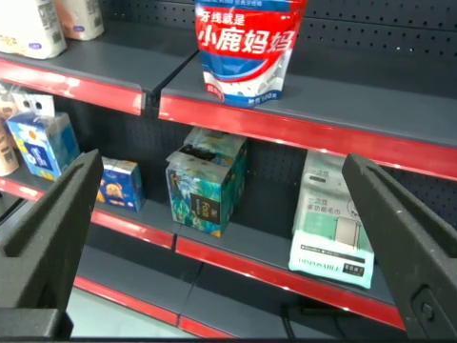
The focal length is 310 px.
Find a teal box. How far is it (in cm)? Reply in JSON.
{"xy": [204, 181], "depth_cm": 65.6}
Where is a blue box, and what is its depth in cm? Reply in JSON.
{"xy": [40, 143], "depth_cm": 78.7}
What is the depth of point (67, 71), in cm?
55.0
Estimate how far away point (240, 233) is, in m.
0.77
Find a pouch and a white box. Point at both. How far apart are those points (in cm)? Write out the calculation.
Pouch: at (245, 48), depth ≈ 42.9 cm
White box: at (334, 229), depth ≈ 69.8 cm
Gap across the image ≈ 37.7 cm
Depth gap = 69.8 − 42.9 = 26.9 cm
Total distance = √(gap across the image² + depth gap²) = √(37.7² + 26.9²) = 46.3 cm
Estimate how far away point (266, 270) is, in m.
0.71
